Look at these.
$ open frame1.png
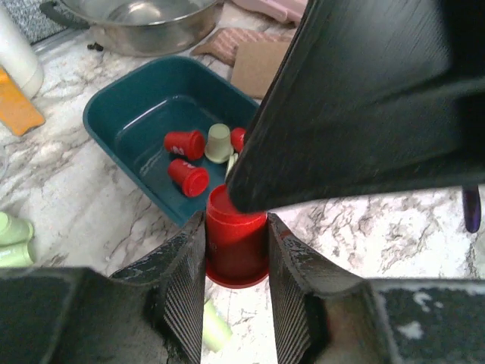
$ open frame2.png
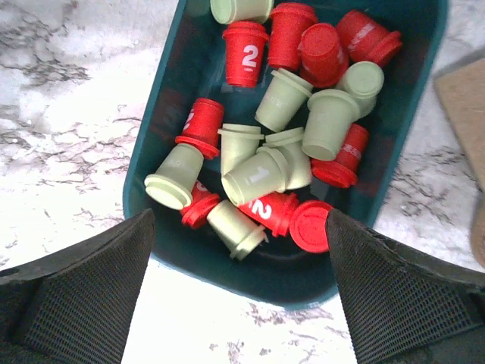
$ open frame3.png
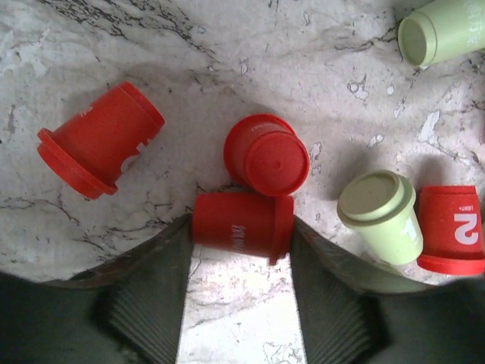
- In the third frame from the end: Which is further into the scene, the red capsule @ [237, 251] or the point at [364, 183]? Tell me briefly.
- The red capsule @ [237, 251] is deeper.
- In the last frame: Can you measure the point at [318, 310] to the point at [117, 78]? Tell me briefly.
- Estimated: 126 mm.
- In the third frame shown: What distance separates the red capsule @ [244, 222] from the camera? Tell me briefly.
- The camera is 126 mm from the red capsule @ [244, 222].
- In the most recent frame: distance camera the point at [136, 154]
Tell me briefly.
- Around 124 mm.
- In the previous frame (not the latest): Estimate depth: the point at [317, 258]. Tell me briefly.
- The depth is 235 mm.
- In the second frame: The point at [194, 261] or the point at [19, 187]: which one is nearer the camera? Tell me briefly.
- The point at [194, 261] is closer to the camera.
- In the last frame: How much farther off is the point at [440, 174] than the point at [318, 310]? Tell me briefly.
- About 95 mm.
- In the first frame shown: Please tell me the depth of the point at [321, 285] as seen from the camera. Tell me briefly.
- Roughly 64 mm.
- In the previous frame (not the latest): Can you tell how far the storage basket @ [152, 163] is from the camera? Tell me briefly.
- I'd say 220 mm.
